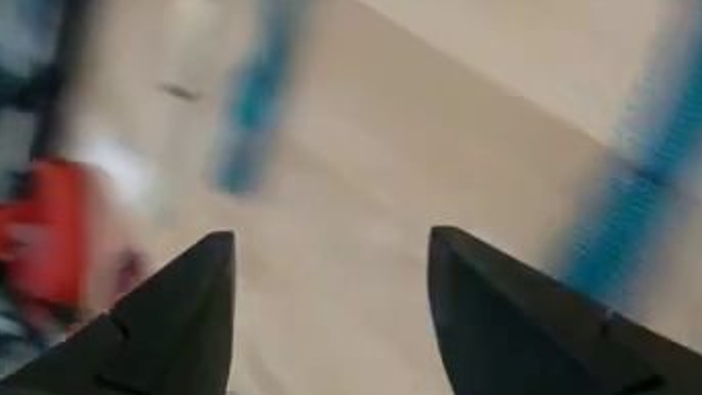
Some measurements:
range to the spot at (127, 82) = 50.4 centimetres.
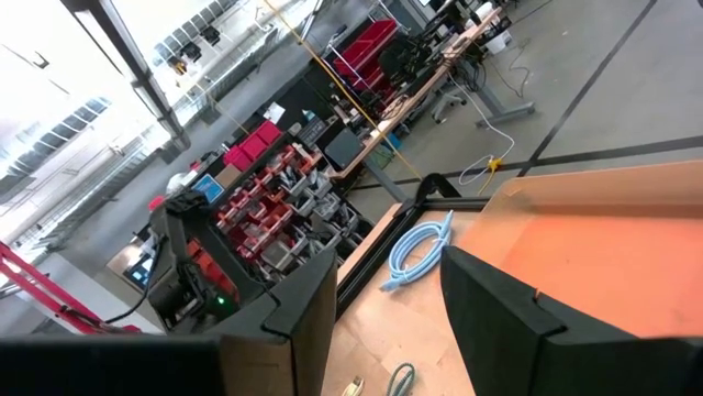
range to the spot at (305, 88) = 486.2 centimetres.
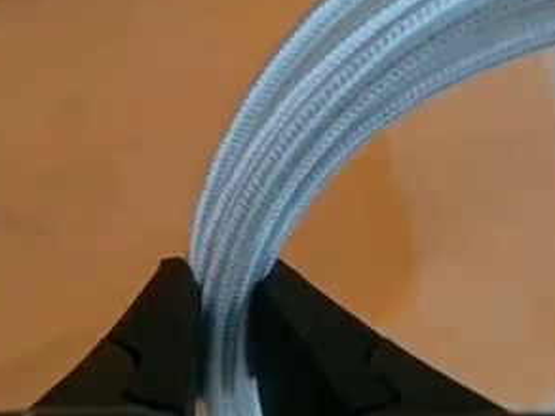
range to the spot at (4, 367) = 18.7 centimetres.
